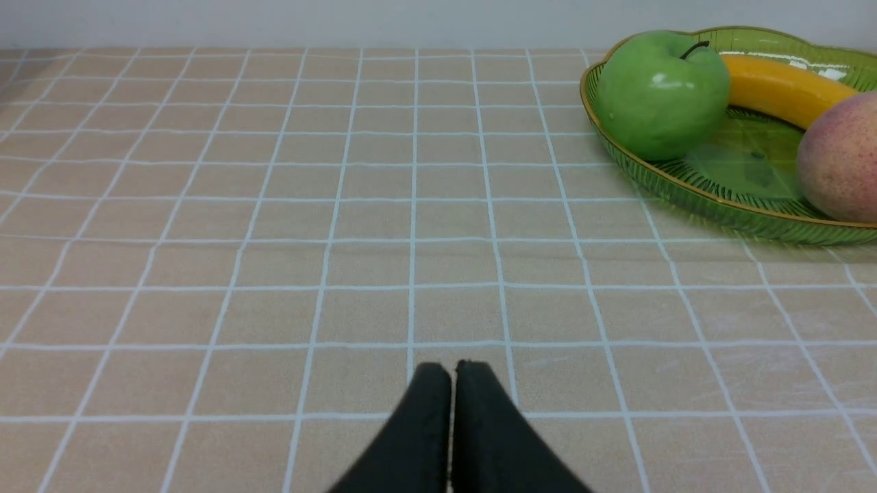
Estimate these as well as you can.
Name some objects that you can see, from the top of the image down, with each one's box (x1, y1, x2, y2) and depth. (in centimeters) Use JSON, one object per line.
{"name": "green basket", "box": [580, 27, 877, 246], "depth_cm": 40.6}
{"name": "green apple", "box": [595, 31, 730, 161], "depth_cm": 37.5}
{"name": "yellow banana", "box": [721, 53, 859, 130], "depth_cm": 43.2}
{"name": "red peach", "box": [797, 91, 877, 223], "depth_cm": 35.2}

